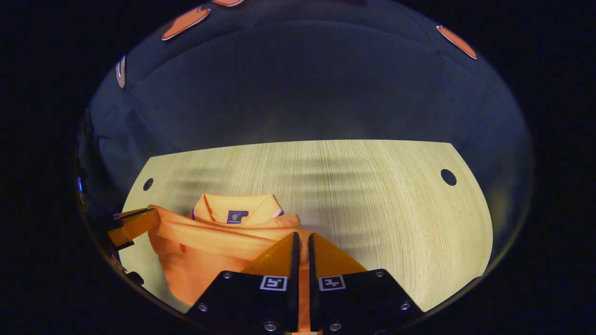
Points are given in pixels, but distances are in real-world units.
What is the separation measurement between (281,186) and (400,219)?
0.728 feet

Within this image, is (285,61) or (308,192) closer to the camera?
(285,61)

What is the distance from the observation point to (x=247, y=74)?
20.5 centimetres

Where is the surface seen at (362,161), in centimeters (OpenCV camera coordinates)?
(13.5, -1.4, 30.4)

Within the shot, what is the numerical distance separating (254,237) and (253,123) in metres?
0.255

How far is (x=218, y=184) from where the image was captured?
298 mm

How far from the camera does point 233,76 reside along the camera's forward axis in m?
0.207

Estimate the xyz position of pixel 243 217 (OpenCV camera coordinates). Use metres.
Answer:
(-0.092, 0.094, 0.236)

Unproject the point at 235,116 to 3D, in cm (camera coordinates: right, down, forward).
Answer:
(-13.1, -12.3, 29.0)

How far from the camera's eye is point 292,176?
0.973 feet

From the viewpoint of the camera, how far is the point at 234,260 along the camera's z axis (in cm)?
17.3

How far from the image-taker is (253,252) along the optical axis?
162mm

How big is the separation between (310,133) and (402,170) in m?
0.225

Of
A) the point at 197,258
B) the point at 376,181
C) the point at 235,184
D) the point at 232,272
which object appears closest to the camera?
the point at 232,272

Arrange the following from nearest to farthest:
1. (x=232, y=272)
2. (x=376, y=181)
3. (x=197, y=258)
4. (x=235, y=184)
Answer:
1. (x=232, y=272)
2. (x=197, y=258)
3. (x=376, y=181)
4. (x=235, y=184)

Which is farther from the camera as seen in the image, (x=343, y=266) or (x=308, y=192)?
(x=308, y=192)

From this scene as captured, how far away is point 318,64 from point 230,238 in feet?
1.028

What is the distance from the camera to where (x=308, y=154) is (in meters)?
0.337

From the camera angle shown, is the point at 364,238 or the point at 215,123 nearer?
the point at 364,238

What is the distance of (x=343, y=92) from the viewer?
234 mm

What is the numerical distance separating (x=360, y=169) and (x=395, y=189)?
8.5cm

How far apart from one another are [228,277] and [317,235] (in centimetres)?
9.6

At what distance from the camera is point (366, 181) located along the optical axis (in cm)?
26.7
